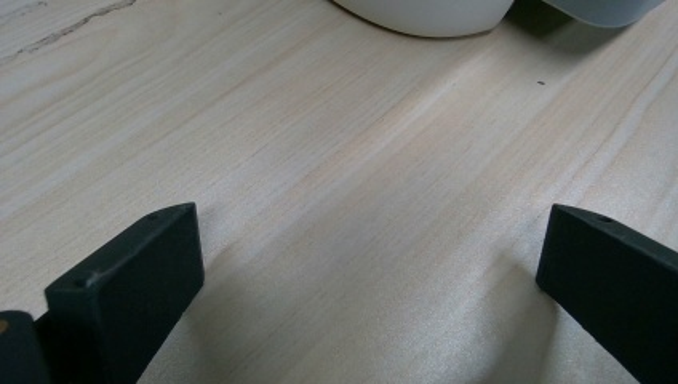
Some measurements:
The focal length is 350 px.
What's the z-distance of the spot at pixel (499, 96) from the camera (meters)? 0.127
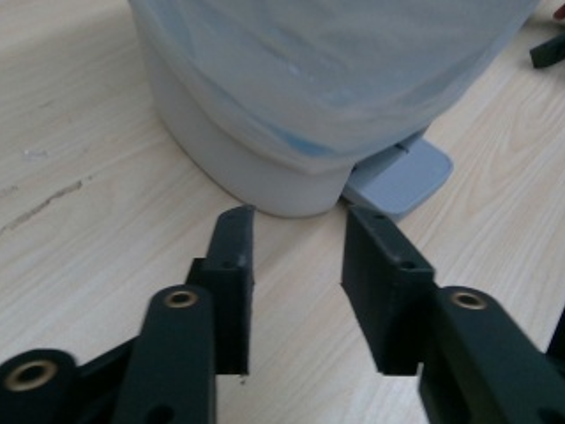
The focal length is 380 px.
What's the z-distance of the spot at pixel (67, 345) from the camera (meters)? 0.177
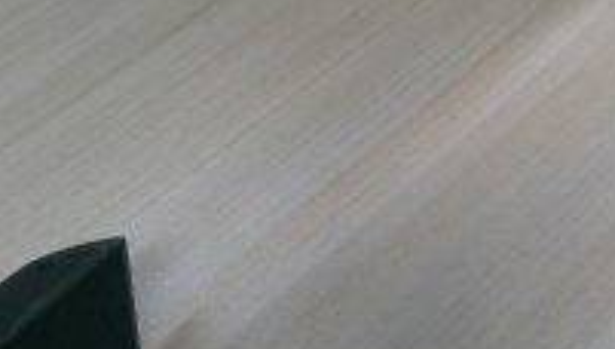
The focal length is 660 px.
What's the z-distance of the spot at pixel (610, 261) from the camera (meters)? 0.099
